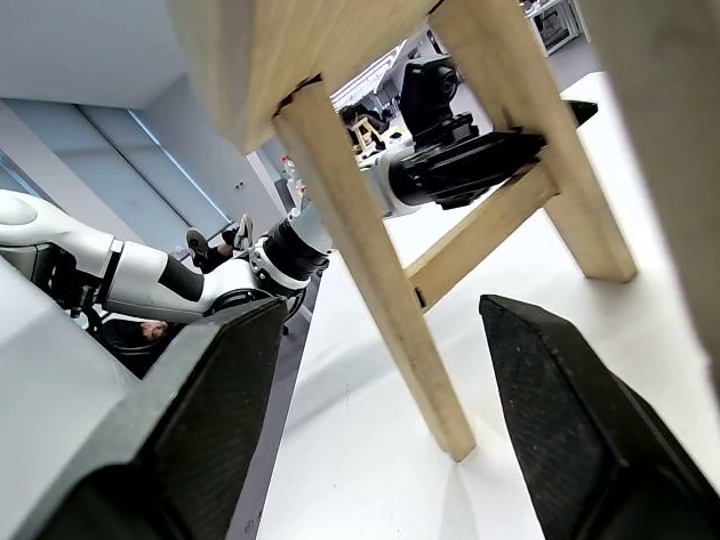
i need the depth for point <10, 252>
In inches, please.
I'd say 11.1 inches.
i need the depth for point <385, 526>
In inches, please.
I'd say 8.3 inches.
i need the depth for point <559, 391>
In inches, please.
I'd say 2.4 inches.
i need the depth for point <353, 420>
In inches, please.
I'd say 12.4 inches.
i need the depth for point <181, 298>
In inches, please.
I'd say 14.5 inches.
